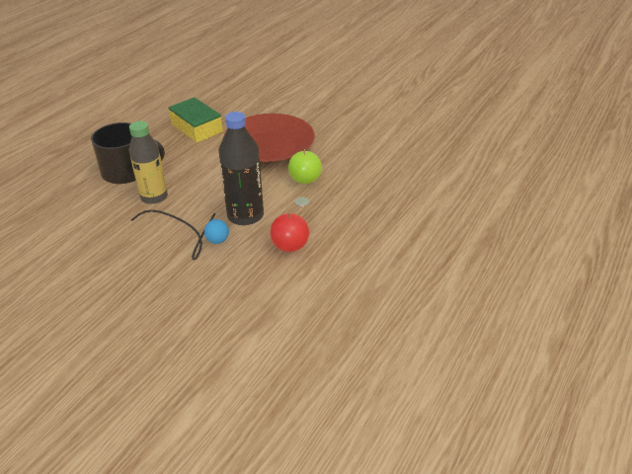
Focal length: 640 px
The range from the camera to the plate at column 278, row 135 is 1281 mm.
With the bottle at column 147, row 164 set to zero depth, the spot at pixel column 299, row 127 sits at 212 mm.
Given the spot at pixel column 352, row 93 and the spot at pixel column 369, row 215, the farther one from the lens is the spot at pixel column 352, row 93.
The mug at column 116, row 158 appears at a camera distance of 1133 mm.
The 3D distance between the plate at column 278, row 135 and the mug at column 116, row 158 comes to 324 mm.
